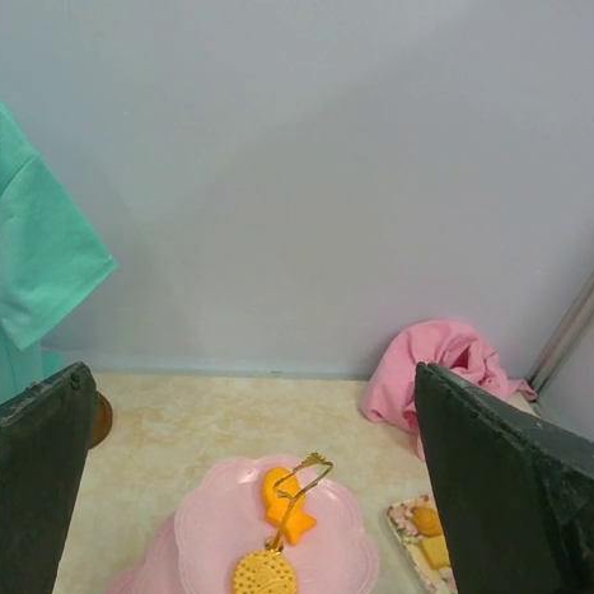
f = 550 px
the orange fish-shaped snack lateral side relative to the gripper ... right
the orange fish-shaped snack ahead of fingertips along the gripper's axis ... 0.07 meters
